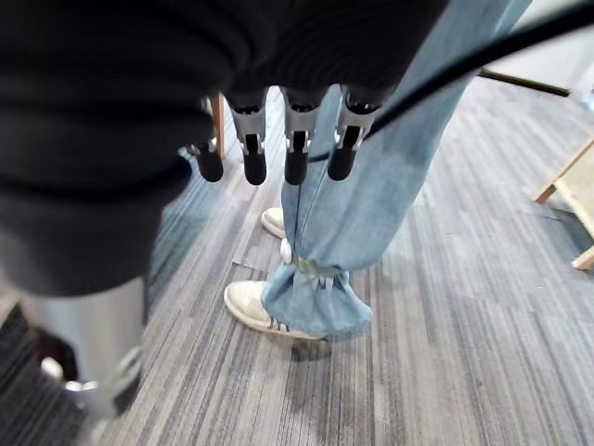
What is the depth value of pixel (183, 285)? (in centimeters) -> 71.4 cm
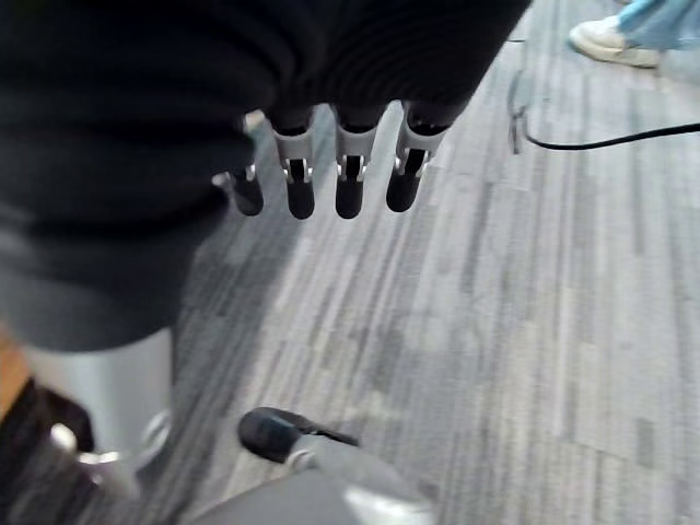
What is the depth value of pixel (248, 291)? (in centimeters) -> 63.8 cm
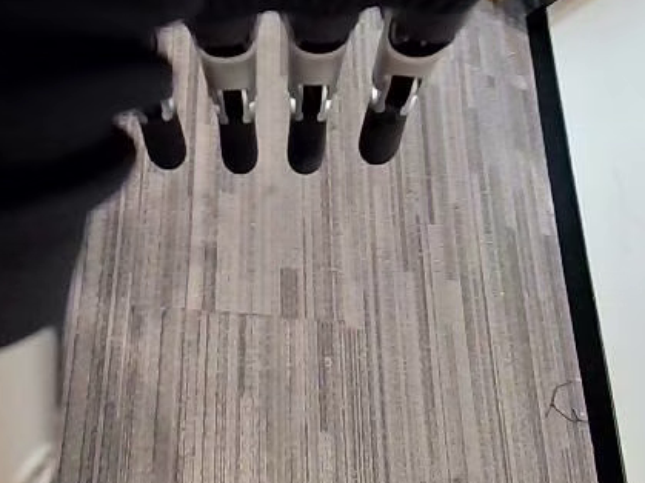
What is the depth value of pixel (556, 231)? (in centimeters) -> 106.9 cm
